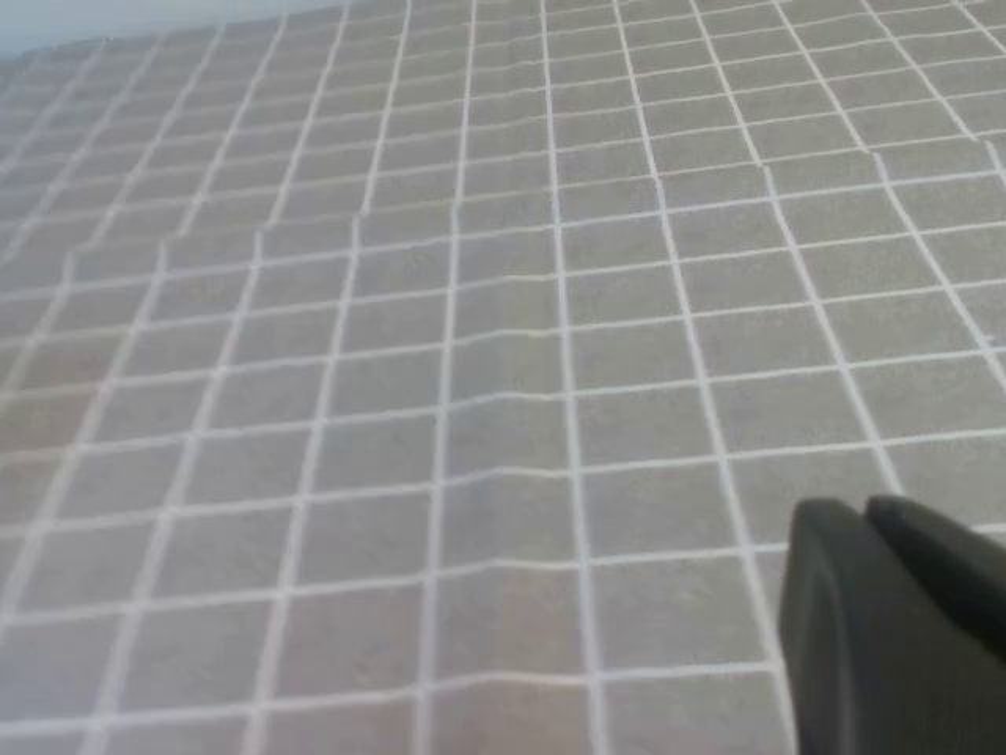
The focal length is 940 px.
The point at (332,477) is 0.000 meters above the work surface.
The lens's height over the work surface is 0.234 meters.
